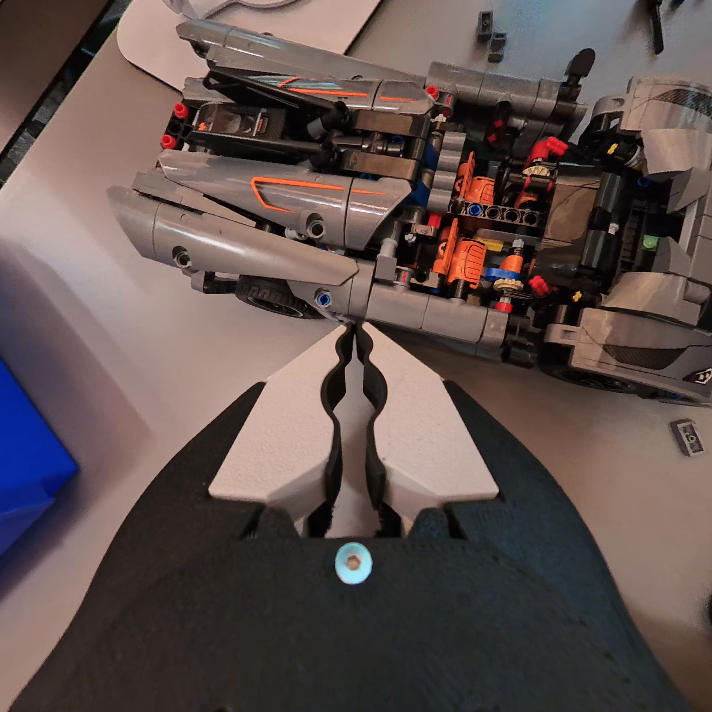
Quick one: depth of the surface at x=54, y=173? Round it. 9 in
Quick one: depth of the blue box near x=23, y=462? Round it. 7 in
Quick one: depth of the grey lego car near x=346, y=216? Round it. 4 in
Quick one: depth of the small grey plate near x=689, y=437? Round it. 6 in
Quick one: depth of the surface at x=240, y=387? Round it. 7 in
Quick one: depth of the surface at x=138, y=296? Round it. 8 in
